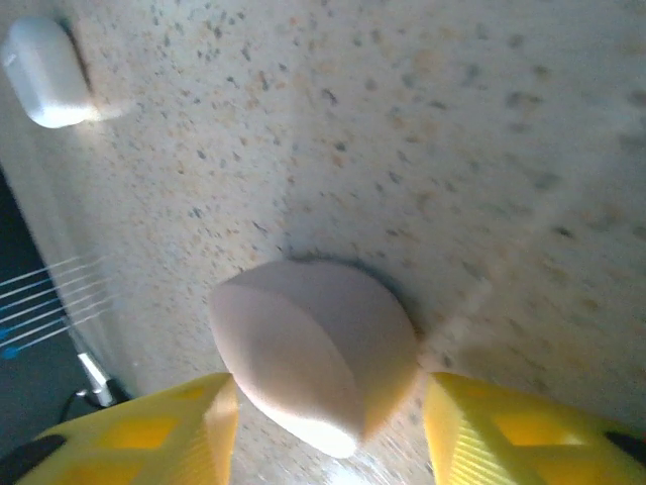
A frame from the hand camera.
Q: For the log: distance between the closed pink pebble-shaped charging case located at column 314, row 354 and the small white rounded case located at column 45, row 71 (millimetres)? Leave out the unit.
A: 175
